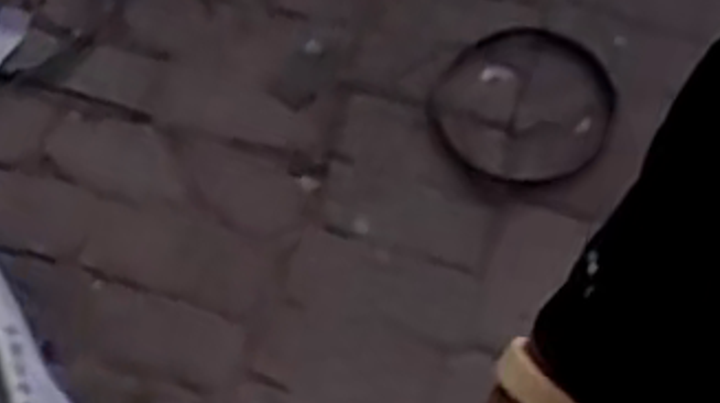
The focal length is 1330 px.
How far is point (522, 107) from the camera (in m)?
1.94
